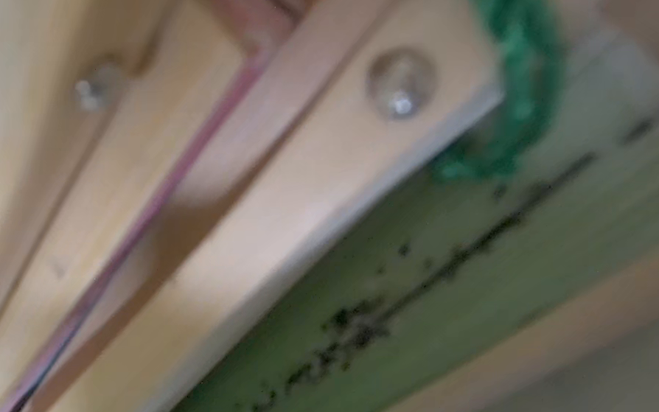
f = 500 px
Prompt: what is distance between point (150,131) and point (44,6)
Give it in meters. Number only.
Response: 0.016

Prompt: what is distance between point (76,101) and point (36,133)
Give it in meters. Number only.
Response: 0.006

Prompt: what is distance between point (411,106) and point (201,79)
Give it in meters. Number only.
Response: 0.022

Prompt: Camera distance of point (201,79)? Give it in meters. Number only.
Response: 0.051

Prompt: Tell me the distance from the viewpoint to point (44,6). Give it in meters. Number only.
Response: 0.042

